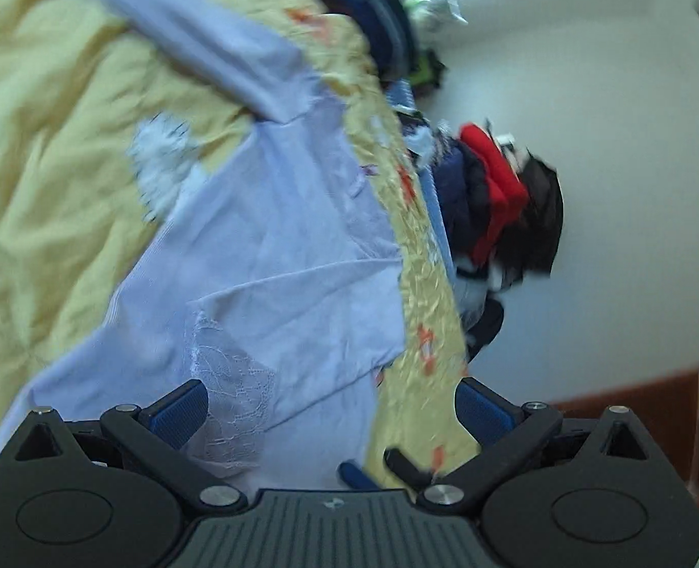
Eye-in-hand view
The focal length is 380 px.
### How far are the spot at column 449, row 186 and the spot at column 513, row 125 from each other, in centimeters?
110.6 cm

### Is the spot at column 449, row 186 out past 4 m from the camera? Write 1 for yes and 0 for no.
0

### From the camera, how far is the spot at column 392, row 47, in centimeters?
65.1 cm

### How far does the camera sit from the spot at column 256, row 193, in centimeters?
27.1 cm

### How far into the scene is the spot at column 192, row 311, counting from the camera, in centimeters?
19.9 cm

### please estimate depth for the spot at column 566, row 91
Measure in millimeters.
2114 mm

